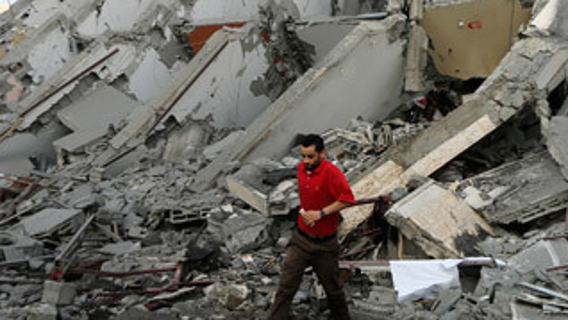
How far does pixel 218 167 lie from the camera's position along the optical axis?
7.24 metres

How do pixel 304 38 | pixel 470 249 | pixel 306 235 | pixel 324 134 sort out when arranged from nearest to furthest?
1. pixel 306 235
2. pixel 470 249
3. pixel 324 134
4. pixel 304 38

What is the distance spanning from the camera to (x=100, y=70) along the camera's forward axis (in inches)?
416

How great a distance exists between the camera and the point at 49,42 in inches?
501

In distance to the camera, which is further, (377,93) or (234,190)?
(377,93)

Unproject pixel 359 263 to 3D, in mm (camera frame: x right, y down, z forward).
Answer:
(630, 833, 5081)

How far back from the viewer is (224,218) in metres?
6.19

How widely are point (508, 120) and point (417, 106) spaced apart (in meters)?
2.43

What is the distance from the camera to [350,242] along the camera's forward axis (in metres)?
5.75

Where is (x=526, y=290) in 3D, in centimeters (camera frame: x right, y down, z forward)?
(161, 87, 405)

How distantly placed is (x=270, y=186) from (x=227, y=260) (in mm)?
1226

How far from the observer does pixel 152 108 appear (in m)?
9.06

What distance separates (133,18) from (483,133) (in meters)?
10.3

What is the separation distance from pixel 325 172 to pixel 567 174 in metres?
3.09

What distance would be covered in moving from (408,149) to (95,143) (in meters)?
5.00

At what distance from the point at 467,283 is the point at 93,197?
169 inches

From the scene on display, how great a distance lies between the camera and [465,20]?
326 inches

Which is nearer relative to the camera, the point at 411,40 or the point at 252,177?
the point at 252,177

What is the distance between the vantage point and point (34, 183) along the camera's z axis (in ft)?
26.3

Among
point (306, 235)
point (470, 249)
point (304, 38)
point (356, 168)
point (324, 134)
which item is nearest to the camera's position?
point (306, 235)

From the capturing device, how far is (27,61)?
12.6 metres

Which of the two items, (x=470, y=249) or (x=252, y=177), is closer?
(x=470, y=249)

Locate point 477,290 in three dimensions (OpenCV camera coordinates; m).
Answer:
(1.35, 0.90, 4.26)
